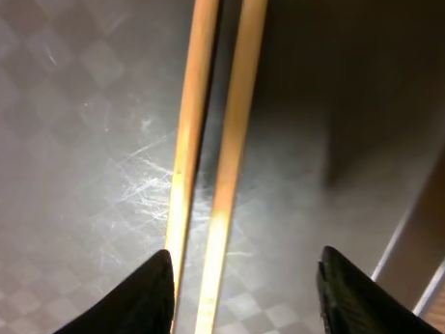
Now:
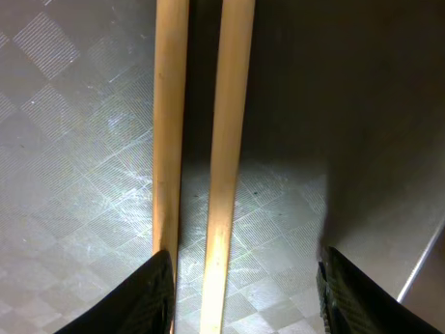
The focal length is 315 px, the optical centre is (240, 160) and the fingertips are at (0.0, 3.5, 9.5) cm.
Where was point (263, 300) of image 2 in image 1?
[254, 282]
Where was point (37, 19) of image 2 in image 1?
[97, 44]
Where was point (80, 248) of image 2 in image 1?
[105, 226]
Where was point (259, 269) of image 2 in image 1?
[252, 253]
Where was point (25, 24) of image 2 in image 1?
[89, 47]
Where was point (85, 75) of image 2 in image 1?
[129, 86]
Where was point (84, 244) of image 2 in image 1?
[109, 223]
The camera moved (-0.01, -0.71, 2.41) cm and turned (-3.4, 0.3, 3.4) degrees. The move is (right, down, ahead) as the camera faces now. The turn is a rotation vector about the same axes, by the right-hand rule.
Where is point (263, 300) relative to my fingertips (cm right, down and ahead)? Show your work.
Match in image 1: (254, 282)
Lens distortion: small
Corrected for the turn = (254, 282) rotated by (3.4, -0.3, -3.4) degrees = (259, 260)
Disparity in y = 260 - 300 = -40 px
Pixels from centre = 260 - 160 = 100 px
Depth = (focal length * move down - pixels from centre * move ahead) / disparity = (315 * (-0.71) - 100 * 2.41) / (-40) = (-223.65 - 241) / (-40) = -464.65 / (-40) = 11.6 cm
Right of the camera = (x - centre x) * depth / focal length = (263 - 240) * 11.6 / 315 = 0.8 cm
Down from the camera = (y - centre y) * depth / focal length = (300 - 160) * 11.6 / 315 = 5.2 cm
From the fingertips = (right, down, depth) - fingertips = (0.8, 5.2, 11.6) - (0.0, 3.5, 9.5) = (0.8, 1.7, 2.1) cm
Would closing now pinch that exact spot? no
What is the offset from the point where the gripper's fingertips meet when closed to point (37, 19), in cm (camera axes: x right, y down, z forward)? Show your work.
Match in image 1: (97, 44)
Lens distortion: small
Corrected for the turn = (97, 44) rotated by (3.4, -0.3, -3.4) degrees = (84, 31)
Disparity in x = 84 - 37 = 47 px
Pixels from centre = 84 - 240 = -156 px
Depth = (focal length * move right - pixels from centre * move ahead) / disparity = (315 * (-0.01) - (-156) * 2.41) / 47 = (-3.15 - (-375.96)) / 47 = 372.81 / 47 = 7.9 cm
Right of the camera = (x - centre x) * depth / focal length = (37 - 240) * 7.9 / 315 = -5.1 cm
Down from the camera = (y - centre y) * depth / focal length = (19 - 160) * 7.9 / 315 = -3.5 cm
From the fingertips = (right, down, depth) - fingertips = (-5.1, -3.5, 7.9) - (0.0, 3.5, 9.5) = (-5.1, -7.0, -1.6) cm
Would closing now pinch that exact spot? no
